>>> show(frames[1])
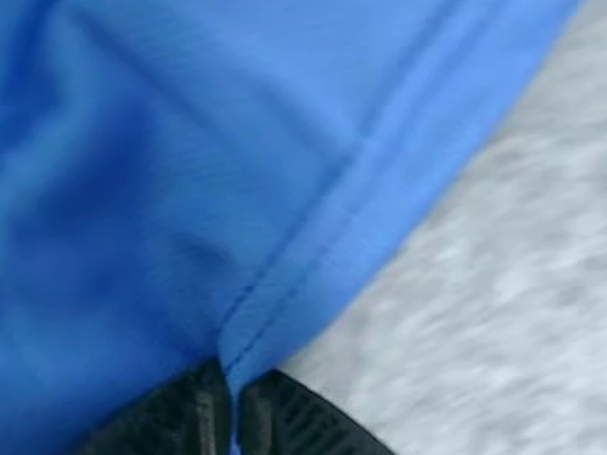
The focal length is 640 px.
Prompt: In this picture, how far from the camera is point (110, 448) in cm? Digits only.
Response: 10

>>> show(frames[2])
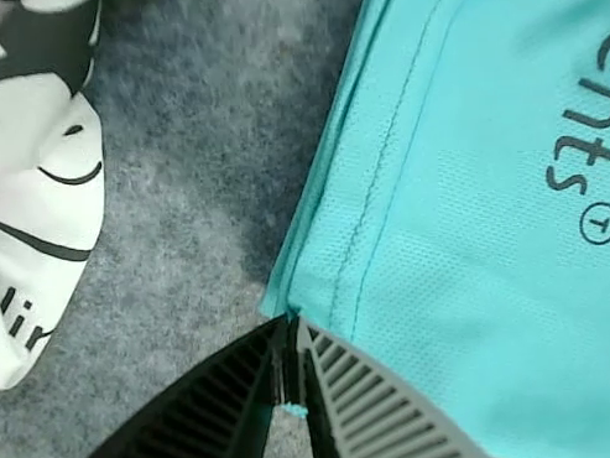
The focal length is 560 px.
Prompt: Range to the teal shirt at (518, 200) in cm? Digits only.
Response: 15

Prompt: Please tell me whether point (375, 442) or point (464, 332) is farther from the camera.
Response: point (464, 332)

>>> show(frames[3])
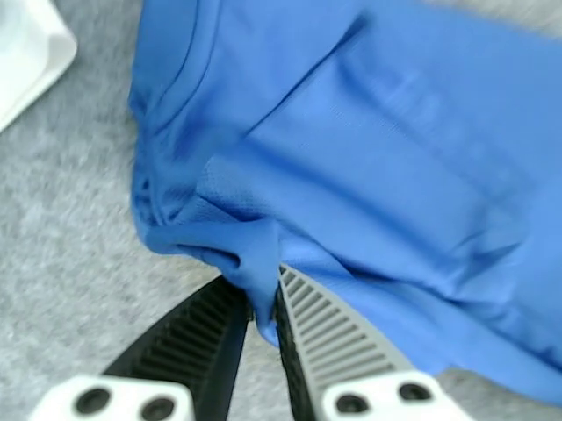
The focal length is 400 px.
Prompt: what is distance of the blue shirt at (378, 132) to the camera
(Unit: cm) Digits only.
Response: 15

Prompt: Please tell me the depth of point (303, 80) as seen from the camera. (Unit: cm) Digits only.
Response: 15

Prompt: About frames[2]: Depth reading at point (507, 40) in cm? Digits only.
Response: 14

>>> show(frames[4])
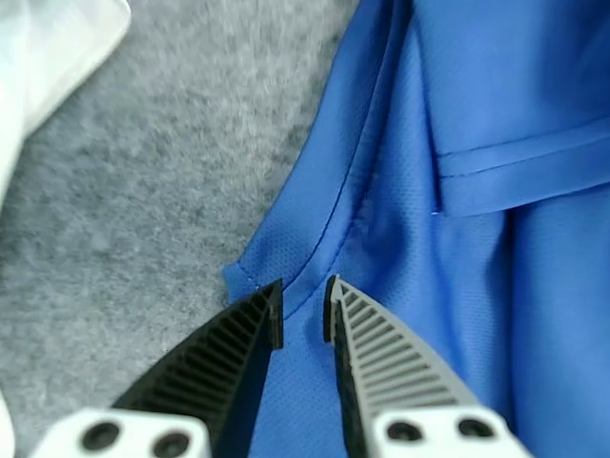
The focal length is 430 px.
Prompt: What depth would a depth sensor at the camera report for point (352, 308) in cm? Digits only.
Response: 11

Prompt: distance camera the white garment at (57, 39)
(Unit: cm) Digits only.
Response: 13

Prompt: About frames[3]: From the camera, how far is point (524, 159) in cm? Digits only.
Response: 16

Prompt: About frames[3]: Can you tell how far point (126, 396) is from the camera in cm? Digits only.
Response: 7

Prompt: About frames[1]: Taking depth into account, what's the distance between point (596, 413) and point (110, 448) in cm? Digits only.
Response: 9

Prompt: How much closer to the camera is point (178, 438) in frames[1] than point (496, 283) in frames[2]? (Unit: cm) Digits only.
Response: 5

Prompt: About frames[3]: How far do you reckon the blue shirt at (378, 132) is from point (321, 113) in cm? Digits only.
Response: 2

